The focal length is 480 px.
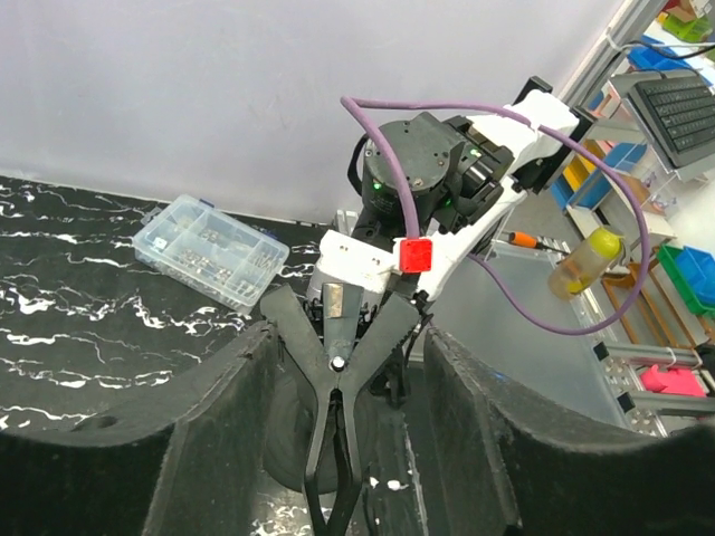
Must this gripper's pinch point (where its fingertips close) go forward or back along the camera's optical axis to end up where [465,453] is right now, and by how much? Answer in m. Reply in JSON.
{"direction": "back", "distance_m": 0.065}

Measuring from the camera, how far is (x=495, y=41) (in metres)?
0.721

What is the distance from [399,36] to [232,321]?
18.90 inches

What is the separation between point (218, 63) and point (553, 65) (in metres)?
0.516

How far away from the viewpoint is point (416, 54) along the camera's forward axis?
2.362ft

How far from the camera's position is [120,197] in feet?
2.619

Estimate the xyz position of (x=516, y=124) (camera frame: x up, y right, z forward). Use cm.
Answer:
(14.1, 15.6, 47.4)

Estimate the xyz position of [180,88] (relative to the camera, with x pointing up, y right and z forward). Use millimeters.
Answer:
(266, -262, 713)

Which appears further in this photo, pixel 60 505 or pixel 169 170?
pixel 169 170

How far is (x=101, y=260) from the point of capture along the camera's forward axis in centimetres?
70.6

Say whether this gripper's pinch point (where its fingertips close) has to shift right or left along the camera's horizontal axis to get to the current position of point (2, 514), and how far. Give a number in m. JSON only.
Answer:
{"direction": "left", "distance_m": 0.024}

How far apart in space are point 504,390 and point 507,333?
2.794 ft

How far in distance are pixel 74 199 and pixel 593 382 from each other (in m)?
0.955

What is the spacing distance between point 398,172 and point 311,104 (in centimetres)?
51.5

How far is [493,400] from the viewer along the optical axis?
8.5cm

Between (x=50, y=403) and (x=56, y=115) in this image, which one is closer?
(x=50, y=403)

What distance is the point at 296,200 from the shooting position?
2.965ft

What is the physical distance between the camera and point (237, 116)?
760 mm

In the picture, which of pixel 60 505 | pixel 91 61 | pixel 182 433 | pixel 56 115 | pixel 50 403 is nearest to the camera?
pixel 60 505

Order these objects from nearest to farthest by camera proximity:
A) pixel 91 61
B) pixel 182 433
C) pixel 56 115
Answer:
pixel 182 433 < pixel 91 61 < pixel 56 115

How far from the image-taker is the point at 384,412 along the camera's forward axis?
27.63 inches

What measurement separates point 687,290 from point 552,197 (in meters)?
1.032

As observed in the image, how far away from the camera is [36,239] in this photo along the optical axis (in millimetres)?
693

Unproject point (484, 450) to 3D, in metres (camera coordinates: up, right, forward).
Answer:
(-0.027, 0.019, 0.072)

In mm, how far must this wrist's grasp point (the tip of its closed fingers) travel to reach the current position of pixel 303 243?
733

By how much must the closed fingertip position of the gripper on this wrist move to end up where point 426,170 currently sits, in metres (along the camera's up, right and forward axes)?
(0.082, 0.048, 0.165)

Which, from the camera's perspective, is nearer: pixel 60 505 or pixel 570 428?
pixel 60 505
